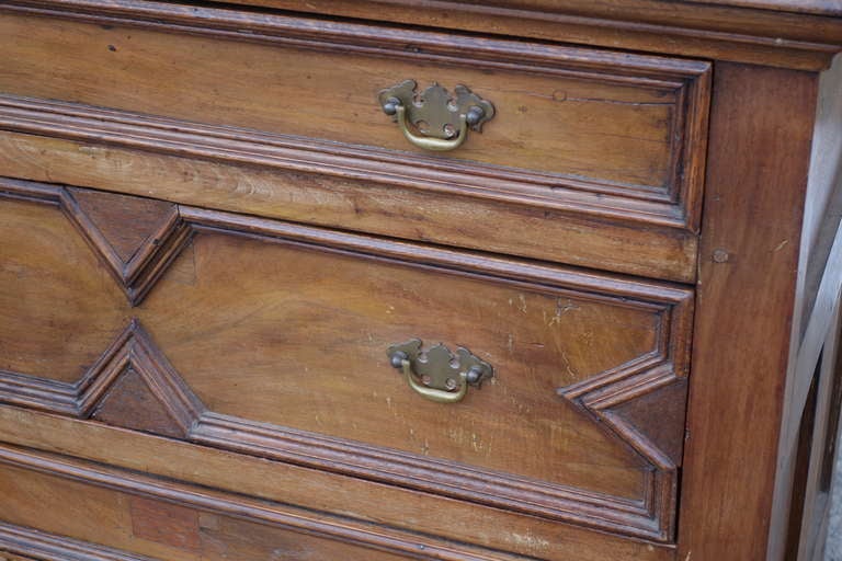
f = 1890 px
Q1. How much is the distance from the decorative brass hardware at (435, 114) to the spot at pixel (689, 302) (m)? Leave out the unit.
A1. 0.3

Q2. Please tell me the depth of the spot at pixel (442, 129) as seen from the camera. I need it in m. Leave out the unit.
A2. 1.6

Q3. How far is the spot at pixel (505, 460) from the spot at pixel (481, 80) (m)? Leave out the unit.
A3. 0.4

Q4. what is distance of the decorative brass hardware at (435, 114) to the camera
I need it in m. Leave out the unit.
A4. 1.6

